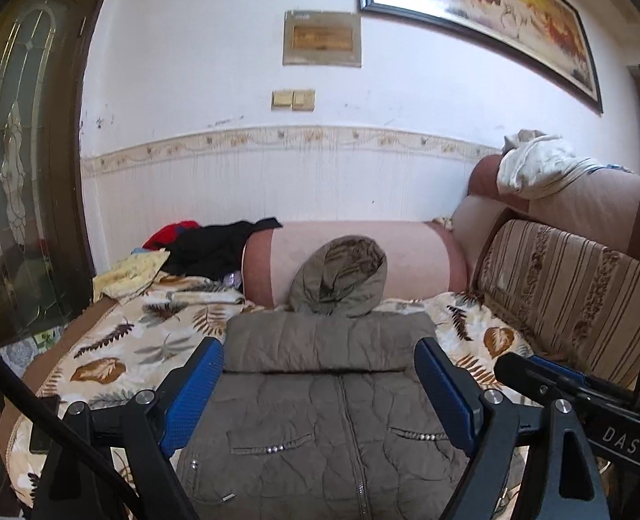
Distance of the leaf-print sofa cover at 145,337 from the lens? Report lengths in cm. Digits only.
Answer:
62
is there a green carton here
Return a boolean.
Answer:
False
